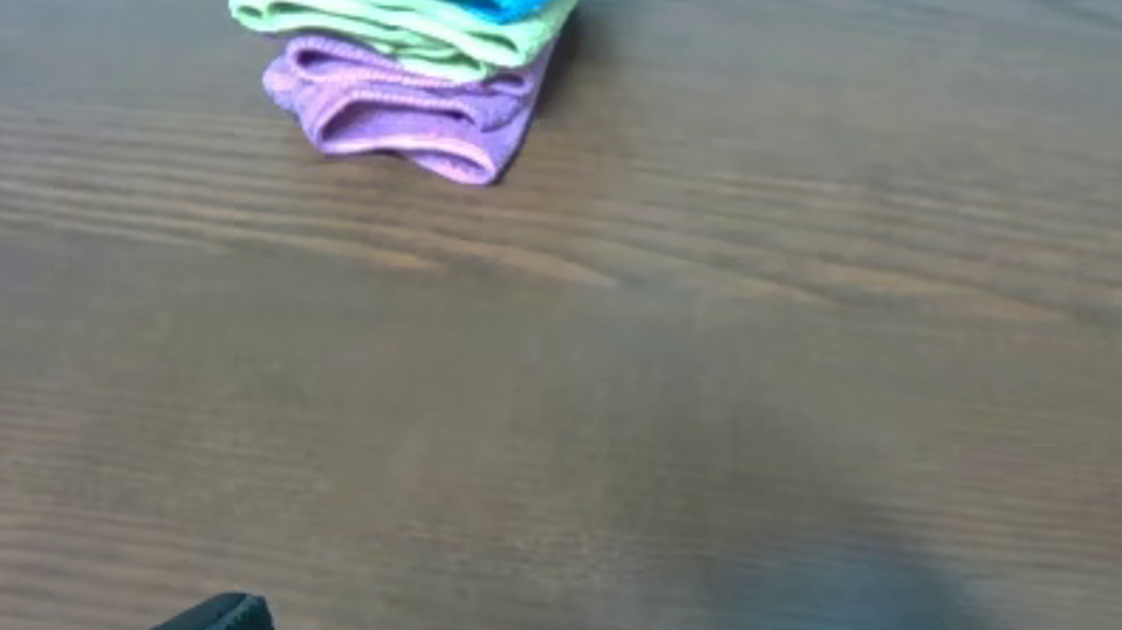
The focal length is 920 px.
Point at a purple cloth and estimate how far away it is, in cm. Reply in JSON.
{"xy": [377, 108], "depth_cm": 35.1}
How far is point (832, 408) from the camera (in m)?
0.287
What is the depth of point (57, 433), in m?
0.264
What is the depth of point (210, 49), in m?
0.408
